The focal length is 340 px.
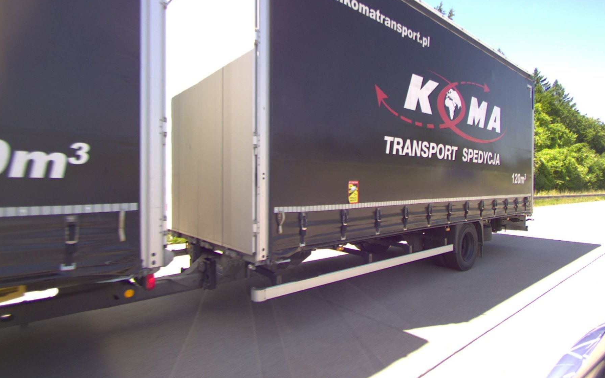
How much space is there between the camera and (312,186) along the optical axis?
342cm

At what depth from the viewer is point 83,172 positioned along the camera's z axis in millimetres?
10204

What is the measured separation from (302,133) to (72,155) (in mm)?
10397

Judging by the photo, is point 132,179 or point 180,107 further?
point 132,179

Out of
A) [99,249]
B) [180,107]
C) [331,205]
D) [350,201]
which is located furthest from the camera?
[99,249]

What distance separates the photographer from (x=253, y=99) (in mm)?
3978

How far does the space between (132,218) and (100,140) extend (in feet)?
15.5

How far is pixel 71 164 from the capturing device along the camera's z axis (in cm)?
1037

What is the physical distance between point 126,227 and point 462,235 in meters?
7.66

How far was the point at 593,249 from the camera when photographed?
25.3ft

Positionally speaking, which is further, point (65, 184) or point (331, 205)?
point (65, 184)

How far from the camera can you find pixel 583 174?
4823cm

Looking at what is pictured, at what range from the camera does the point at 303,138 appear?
11.0 feet

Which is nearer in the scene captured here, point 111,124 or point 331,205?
point 331,205

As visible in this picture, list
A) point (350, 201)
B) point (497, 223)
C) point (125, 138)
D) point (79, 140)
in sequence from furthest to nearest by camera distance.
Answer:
point (125, 138) → point (79, 140) → point (497, 223) → point (350, 201)

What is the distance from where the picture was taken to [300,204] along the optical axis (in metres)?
3.33

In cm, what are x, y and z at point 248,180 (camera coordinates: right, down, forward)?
(-65, -10, 409)

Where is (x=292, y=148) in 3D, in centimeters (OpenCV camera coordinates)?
(-10, -39, 338)

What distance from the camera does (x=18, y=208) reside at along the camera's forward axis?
1.96 m

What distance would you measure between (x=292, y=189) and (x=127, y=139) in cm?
969

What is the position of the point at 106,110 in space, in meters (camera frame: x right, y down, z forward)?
(-6.55, -2.54, 11.33)

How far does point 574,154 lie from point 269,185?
2143 inches

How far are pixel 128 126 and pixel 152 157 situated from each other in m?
7.36
